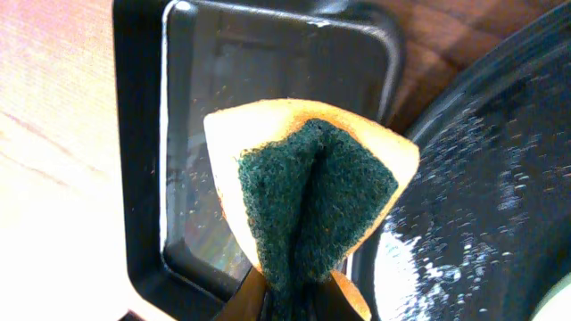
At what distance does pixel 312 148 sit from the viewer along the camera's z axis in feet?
0.235

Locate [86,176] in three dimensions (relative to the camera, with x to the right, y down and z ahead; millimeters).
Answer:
(-234, 18, 333)

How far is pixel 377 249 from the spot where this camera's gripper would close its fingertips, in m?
0.125

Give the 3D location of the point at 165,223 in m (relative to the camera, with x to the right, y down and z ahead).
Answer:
(-0.127, 0.064, 0.297)

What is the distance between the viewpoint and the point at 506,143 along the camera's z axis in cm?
15.1

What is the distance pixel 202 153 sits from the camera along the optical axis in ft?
0.812

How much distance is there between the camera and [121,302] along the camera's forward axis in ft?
1.261

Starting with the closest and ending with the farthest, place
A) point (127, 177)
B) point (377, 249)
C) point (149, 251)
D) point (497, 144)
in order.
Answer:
point (497, 144) < point (377, 249) < point (127, 177) < point (149, 251)

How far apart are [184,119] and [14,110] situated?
28.4 centimetres

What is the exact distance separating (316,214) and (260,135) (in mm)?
24

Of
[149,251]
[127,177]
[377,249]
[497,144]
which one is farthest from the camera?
[149,251]

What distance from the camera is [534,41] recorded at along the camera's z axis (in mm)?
132

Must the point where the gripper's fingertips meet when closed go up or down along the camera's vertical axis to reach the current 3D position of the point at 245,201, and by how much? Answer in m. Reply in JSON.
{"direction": "up", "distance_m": 0.024}

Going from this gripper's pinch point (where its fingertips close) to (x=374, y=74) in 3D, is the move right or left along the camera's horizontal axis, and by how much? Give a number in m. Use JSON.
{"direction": "right", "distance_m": 0.052}

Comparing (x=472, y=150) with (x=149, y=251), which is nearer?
(x=472, y=150)

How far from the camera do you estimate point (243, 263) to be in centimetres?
26.5

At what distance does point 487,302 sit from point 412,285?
0.142 ft

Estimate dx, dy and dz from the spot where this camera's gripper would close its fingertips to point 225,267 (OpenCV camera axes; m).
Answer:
(-0.060, 0.068, 0.181)

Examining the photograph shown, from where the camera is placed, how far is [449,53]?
0.152 metres

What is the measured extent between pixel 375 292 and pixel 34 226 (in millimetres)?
503

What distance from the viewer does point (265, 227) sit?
69mm

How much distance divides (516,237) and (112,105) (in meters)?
0.335

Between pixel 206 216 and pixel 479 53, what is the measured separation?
0.236m

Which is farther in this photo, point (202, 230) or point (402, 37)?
point (202, 230)

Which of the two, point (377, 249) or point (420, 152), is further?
point (377, 249)

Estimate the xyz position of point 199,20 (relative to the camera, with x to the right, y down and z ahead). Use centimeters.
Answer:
(-6.6, -10.4, 21.2)

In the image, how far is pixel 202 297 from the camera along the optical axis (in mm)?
293
